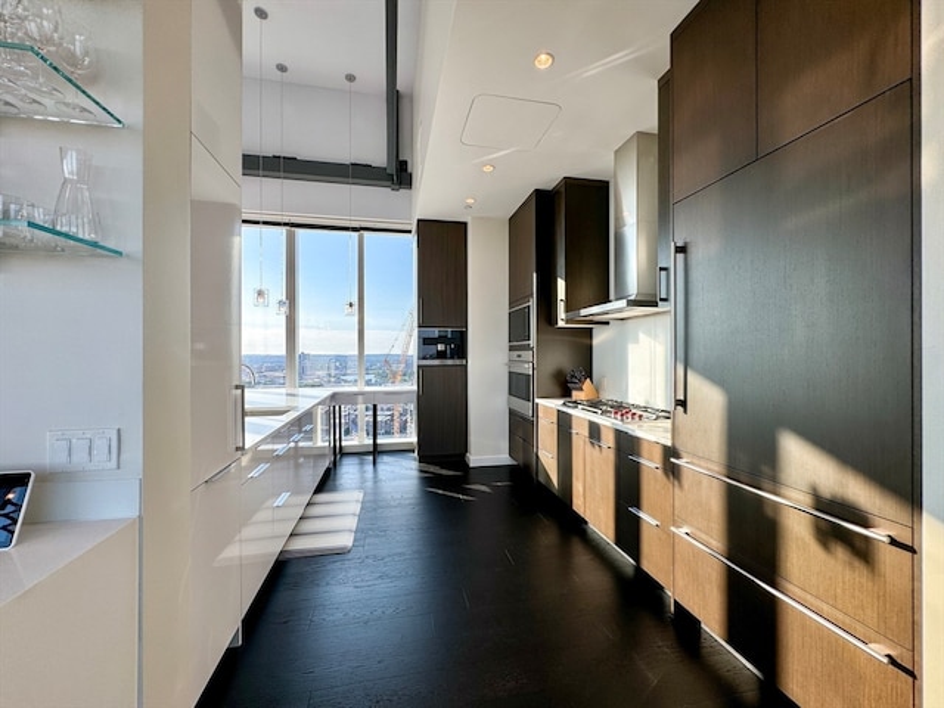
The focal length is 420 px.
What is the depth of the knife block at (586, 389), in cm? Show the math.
Edges: (570, 391), (598, 391)
Actual size ~ 25.0 cm
Apparent size = 598 - 570 = 28 px
Depth = focal length * actual size / apparent size = 420 * 25.0 / 28 = 375.0 cm
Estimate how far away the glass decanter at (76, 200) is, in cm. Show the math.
Edges: (83, 150), (74, 236)
Actual size ~ 22.1 cm
Apparent size = sqrt((83 - 74)**2 + (236 - 150)**2) = 86 px
Depth = focal length * actual size / apparent size = 420 * 22.1 / 86 = 107.9 cm
